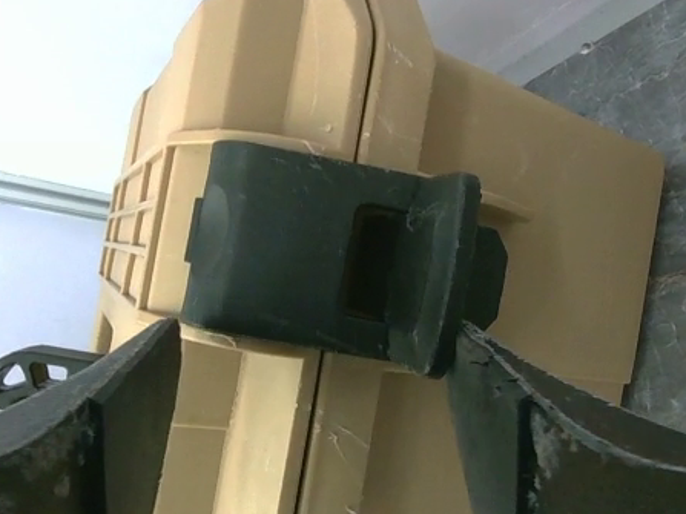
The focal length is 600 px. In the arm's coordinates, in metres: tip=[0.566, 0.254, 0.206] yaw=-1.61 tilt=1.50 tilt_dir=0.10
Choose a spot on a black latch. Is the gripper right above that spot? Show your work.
Black latch: pixel (336, 255)
Where the gripper would land: (375, 348)
Offset right in the image ≈ 0.004 m
Offset up in the image ≈ 0.023 m
Image right, in the arm's axes = (cos(yaw), sin(yaw)) = (cos(-1.61), sin(-1.61)) = (-0.039, -0.999)
Image up, in the arm's axes = (-sin(yaw), cos(yaw)) = (0.999, -0.039)
Move = offset right × image right + offset up × image up = 0.004 × (-0.039, -0.999) + 0.023 × (0.999, -0.039) = (0.023, -0.005) m
Target = tip + move = (0.566, 0.254) + (0.023, -0.005) = (0.589, 0.249) m
Length of the move = √(0.023² + (-0.005)²) = 0.024 m
Lined up (within 0.02 m)? 0.024 ≥ 0.02, so no
